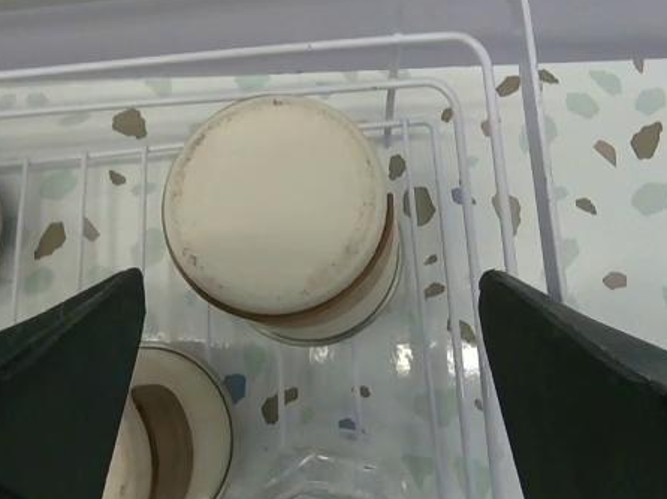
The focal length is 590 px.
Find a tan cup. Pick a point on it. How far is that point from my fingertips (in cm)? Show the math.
Where the fingertips would meet: at (309, 286), depth ≈ 14.9 cm
Tan cup: at (277, 223), depth ≈ 16.2 cm
Ahead = object depth − fingertip depth = 16.2 − 14.9 = 1.3 cm
Right of the fingertips ≈ -0.9 cm
Down from the fingertips ≈ -1.6 cm
Total distance = √(ahead² + right² + down²) = √(1.3² + (-0.9)² + (-1.6)²) = 2.2 cm
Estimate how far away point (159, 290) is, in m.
0.274
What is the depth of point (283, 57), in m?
0.295
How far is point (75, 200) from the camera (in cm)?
28.7
